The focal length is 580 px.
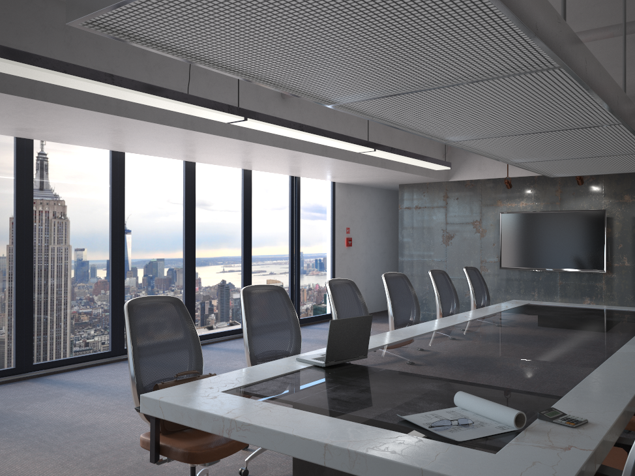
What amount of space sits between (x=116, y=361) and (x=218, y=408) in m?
4.97

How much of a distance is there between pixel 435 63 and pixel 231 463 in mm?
2824

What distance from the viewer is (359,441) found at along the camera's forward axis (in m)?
2.13

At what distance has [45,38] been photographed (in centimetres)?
441

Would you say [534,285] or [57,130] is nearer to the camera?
[57,130]

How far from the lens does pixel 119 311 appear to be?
7.15 meters

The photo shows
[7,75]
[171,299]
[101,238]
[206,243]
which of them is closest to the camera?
[171,299]

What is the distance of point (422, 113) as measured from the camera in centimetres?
376

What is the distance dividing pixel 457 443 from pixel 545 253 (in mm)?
7757

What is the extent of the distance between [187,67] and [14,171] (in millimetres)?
2267

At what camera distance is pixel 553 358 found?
3650mm

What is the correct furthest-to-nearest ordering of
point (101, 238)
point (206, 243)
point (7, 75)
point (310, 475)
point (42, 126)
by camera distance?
point (206, 243)
point (101, 238)
point (42, 126)
point (7, 75)
point (310, 475)

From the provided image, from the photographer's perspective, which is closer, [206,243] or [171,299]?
[171,299]

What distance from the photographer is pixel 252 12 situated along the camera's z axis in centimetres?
209

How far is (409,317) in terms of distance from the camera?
571 cm

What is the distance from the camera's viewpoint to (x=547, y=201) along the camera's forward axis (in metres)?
9.30

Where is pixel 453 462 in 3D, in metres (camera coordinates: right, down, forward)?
(0.45, 0.75, 1.93)

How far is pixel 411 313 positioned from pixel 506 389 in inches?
112

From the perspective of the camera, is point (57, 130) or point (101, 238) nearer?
point (57, 130)

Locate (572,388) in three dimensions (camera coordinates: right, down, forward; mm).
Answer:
(1275, 754, 2886)

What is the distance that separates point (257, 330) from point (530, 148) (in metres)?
3.00

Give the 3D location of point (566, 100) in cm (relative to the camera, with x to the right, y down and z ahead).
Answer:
(146, -81, 339)

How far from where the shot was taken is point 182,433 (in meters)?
3.09
